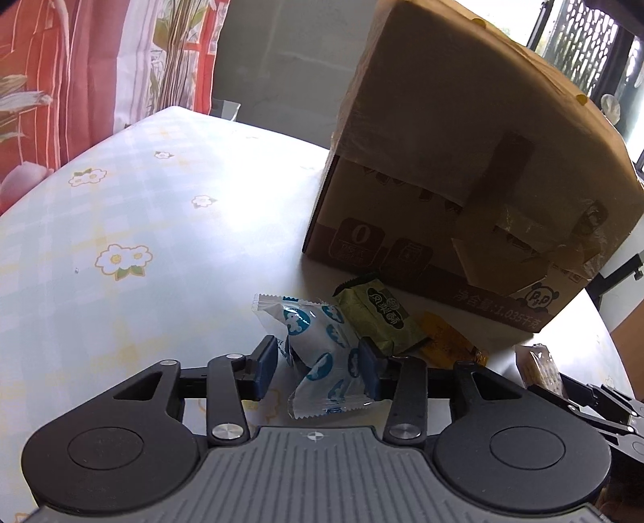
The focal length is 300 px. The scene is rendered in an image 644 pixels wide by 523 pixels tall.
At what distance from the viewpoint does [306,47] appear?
1089 mm

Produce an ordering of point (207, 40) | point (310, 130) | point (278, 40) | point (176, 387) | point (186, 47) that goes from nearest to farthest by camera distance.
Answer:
point (176, 387)
point (186, 47)
point (207, 40)
point (278, 40)
point (310, 130)

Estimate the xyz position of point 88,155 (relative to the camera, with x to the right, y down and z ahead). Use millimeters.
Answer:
(-280, -143, 272)

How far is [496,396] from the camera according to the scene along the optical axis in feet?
0.245

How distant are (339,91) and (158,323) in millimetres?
1419

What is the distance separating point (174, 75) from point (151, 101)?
0.295 ft

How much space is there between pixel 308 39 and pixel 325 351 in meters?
1.429

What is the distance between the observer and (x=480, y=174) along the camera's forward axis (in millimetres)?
177

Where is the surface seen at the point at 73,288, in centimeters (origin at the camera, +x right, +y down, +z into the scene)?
(-17.1, 1.2, 16.1)

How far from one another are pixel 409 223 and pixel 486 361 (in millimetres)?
139

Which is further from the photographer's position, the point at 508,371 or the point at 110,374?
the point at 508,371

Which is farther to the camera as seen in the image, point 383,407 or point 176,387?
point 383,407

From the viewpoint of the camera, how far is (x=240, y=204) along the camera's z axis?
11.19 inches

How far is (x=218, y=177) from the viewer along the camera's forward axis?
0.308m

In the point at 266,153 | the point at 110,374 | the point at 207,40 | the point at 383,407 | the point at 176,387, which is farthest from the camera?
the point at 207,40

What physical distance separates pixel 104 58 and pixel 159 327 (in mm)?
399

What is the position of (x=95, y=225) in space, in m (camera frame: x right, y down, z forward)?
(-0.190, -0.041, 0.207)

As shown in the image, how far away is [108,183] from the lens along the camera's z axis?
0.249 meters

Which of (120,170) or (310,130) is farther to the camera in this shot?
(310,130)

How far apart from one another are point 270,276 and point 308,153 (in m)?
0.264

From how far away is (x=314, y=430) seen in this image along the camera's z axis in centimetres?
6.1

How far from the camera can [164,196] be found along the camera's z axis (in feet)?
0.844

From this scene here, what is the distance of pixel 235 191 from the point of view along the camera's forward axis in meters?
0.295
